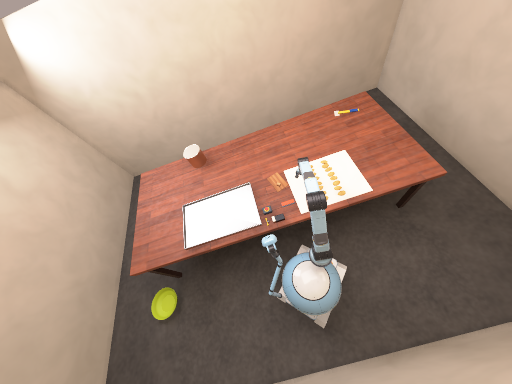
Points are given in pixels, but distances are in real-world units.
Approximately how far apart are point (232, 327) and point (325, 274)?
53.68 inches

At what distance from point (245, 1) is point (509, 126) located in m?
3.06

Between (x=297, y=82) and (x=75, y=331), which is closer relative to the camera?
(x=75, y=331)

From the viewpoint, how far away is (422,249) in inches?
85.25

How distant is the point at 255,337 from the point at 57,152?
345.3cm

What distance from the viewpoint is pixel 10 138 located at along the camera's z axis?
7.063ft

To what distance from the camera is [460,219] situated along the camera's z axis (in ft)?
7.29

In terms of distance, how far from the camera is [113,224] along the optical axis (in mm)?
3087

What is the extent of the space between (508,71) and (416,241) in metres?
1.82

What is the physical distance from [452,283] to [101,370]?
3.98 meters

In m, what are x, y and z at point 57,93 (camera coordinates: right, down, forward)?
(-2.543, -1.262, 2.476)

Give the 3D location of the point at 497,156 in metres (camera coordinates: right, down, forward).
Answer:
(2.635, -0.387, 2.109)

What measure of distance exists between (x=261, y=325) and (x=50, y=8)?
12.826ft

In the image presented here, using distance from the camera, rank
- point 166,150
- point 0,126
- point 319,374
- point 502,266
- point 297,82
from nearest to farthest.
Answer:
point 319,374 → point 502,266 → point 0,126 → point 297,82 → point 166,150

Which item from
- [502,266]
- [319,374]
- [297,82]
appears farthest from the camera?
[297,82]

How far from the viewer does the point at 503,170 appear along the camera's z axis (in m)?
2.10

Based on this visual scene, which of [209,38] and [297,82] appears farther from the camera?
[297,82]

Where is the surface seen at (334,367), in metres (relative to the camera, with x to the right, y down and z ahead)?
(0.758, 1.694, 1.866)

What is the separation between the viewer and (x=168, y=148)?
357.2 cm

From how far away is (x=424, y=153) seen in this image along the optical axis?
1870 millimetres

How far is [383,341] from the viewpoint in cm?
187.4

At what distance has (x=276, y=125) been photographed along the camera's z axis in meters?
2.54
